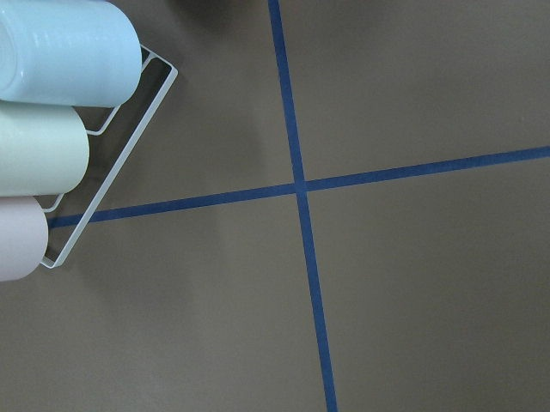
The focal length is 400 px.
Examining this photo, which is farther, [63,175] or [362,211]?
[362,211]

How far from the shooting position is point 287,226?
1.255ft

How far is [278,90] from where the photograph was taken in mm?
376

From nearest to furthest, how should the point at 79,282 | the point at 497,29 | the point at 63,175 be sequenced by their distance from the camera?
the point at 63,175 → the point at 497,29 → the point at 79,282

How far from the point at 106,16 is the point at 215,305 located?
0.26m

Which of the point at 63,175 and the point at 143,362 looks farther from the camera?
the point at 143,362

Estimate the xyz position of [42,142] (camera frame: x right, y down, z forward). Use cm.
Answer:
(-15.8, -4.4, 27.0)

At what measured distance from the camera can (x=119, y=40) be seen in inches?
10.77

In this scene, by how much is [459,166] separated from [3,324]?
18.81 inches

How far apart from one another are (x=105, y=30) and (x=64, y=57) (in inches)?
1.39

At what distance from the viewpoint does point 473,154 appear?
0.37 m

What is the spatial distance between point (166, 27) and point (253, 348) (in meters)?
0.32

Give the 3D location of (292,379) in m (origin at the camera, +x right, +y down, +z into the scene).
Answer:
(0.017, 0.169, 0.390)

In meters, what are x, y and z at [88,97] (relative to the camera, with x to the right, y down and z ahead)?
(-0.130, -0.077, 0.278)

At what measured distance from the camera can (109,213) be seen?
0.39 metres

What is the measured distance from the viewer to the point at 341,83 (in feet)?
1.22

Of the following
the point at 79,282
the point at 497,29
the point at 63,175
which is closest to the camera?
the point at 63,175

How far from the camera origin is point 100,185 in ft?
1.28

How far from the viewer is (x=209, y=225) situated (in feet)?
1.27

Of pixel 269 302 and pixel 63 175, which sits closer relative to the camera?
pixel 63 175

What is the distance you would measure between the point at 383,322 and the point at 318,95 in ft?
0.73

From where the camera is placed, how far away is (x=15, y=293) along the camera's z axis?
404mm

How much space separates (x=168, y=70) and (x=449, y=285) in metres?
0.34
